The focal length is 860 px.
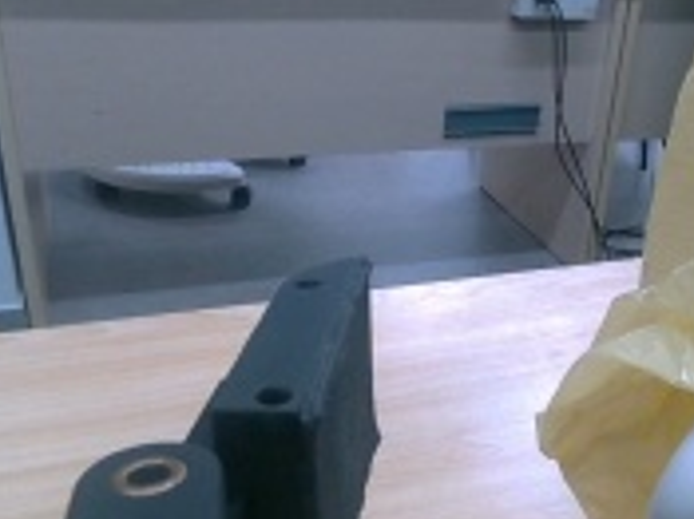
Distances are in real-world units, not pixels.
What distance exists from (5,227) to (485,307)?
117.4 cm

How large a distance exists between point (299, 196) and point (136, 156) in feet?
2.465

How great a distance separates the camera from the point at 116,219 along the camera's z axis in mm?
2122

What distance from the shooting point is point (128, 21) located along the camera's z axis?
147.0 cm

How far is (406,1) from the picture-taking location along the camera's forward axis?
1.566m

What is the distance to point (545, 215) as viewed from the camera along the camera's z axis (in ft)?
6.718

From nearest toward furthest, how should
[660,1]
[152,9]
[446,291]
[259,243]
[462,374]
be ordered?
[462,374] → [446,291] → [152,9] → [660,1] → [259,243]

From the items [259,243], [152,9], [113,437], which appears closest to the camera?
[113,437]

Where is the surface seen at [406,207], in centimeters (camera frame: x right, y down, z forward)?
(16.1, -13.4, 225.1)

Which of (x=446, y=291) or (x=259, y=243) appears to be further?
(x=259, y=243)

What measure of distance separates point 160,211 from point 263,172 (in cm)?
35.7

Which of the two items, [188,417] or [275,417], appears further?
[188,417]

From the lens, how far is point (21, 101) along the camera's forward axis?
1.492 metres

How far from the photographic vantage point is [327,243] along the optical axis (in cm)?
204.5

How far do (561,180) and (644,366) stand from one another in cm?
183.9

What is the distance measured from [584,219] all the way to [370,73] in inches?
24.29

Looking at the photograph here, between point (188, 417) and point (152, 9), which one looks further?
point (152, 9)

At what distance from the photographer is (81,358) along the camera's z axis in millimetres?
522

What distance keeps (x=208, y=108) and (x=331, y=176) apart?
2.834 feet

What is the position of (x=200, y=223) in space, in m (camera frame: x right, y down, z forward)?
(-0.339, -0.083, 2.109)

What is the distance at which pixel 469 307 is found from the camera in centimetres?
58.7

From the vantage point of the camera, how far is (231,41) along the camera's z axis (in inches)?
60.03

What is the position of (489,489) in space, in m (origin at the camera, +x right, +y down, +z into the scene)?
(0.071, 0.114, 0.419)
